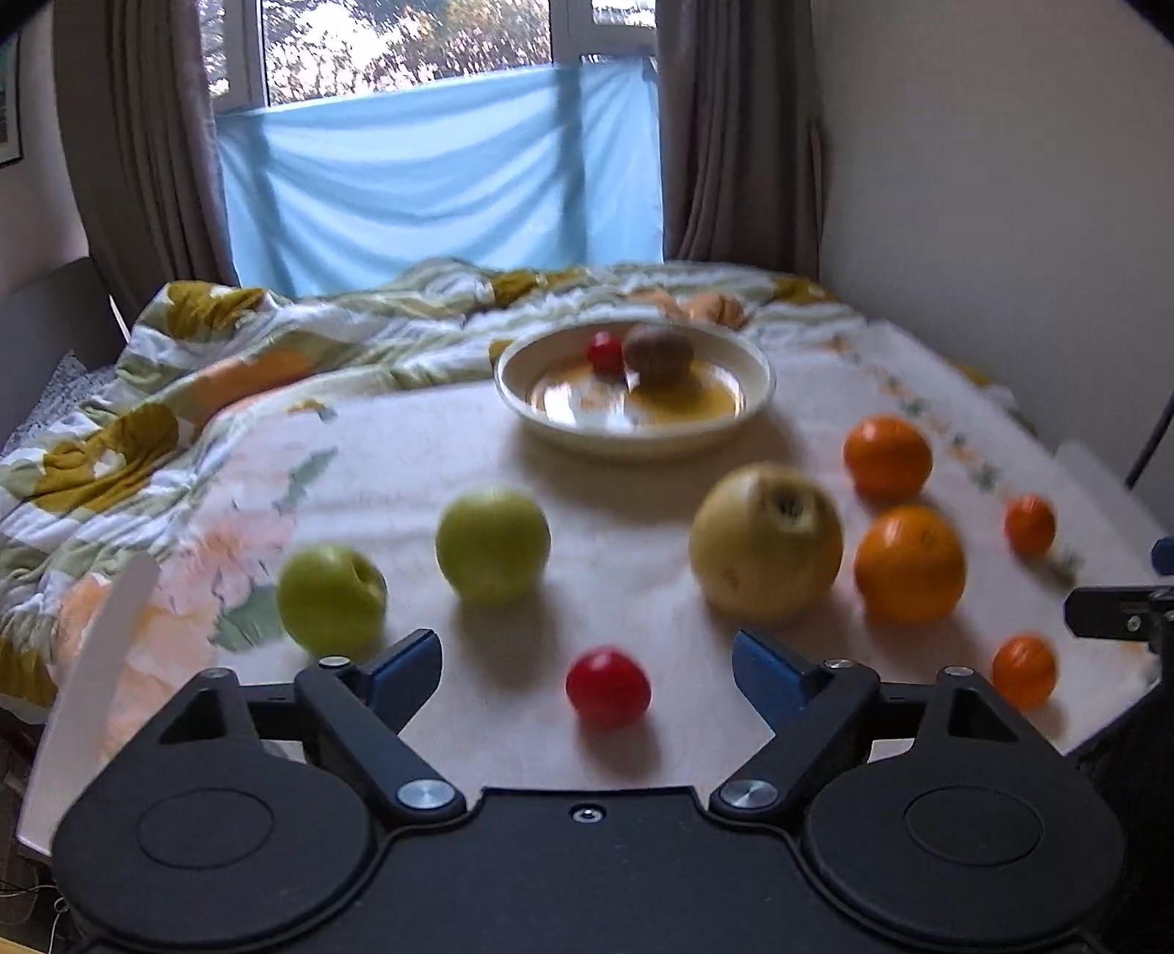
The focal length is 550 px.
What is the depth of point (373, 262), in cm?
137.3
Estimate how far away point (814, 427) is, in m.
0.360
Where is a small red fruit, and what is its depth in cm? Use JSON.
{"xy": [603, 350], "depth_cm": 40.5}
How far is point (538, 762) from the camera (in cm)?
18.9
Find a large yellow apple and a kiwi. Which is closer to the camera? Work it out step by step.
Large yellow apple: pixel (764, 539), depth: about 20.8 cm
Kiwi: pixel (657, 353), depth: about 37.5 cm
Compare the depths: 20.8 < 37.5
Answer: large yellow apple
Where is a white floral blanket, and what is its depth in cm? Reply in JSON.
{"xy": [412, 455], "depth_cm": 35.0}
